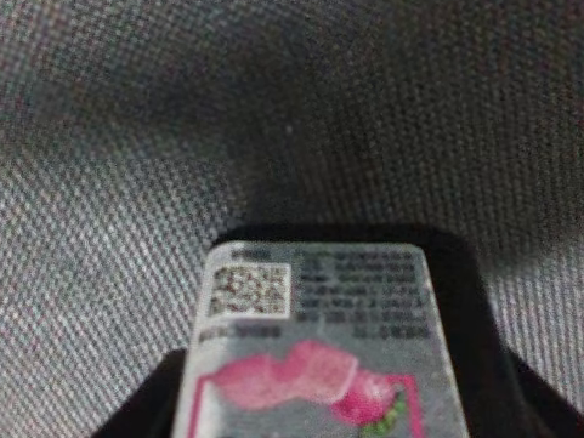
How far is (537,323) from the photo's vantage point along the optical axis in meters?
0.156

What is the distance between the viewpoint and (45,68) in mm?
117

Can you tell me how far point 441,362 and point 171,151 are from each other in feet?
0.204

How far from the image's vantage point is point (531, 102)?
127 mm

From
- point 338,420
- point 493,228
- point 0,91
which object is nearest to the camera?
point 338,420

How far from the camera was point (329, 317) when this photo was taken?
3.64 inches

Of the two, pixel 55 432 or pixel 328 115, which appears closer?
pixel 328 115

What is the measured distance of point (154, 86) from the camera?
12.0cm

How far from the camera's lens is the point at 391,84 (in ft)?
0.405

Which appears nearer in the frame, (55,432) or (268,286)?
(268,286)

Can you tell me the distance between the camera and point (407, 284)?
0.322 ft

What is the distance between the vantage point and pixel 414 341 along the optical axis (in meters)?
0.090

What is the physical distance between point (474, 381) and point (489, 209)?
0.182ft

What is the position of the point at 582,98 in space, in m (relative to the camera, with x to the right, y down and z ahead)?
(0.050, -0.021, 0.127)

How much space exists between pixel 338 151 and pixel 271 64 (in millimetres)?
20

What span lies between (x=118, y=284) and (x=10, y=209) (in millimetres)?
24

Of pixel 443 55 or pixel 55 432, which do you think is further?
pixel 55 432

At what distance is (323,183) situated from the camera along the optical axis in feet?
0.437

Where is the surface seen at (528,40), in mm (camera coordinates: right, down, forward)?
(39, -29, 121)

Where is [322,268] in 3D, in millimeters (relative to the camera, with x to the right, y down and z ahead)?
(4, 7, 100)

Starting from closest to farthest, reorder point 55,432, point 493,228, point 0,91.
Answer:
1. point 0,91
2. point 493,228
3. point 55,432

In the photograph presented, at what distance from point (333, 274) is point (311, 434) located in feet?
0.084
